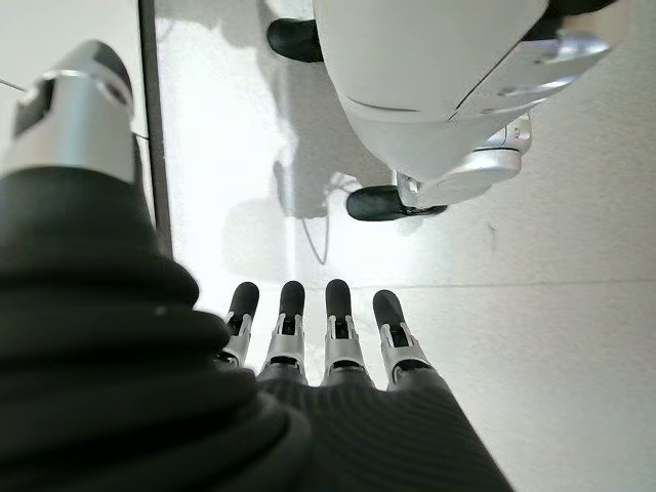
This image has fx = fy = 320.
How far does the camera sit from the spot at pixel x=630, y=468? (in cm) The spot at pixel x=630, y=468 is at a depth of 60.4 centimeters.
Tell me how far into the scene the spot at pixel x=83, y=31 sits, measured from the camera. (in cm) The z-distance from the camera to the spot at pixel x=83, y=31 is 43.6 centimeters.
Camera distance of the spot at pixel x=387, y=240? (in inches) The camera is separated from the spot at pixel x=387, y=240 by 24.0 inches.
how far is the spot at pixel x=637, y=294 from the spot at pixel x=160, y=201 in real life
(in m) The spot at pixel x=160, y=201 and the spot at pixel x=637, y=294 are 0.888 meters apart.
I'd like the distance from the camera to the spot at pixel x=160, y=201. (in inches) In this image, the depth of the spot at pixel x=160, y=201 is roughly 24.2 inches.
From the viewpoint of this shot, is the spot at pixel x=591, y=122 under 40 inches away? Yep
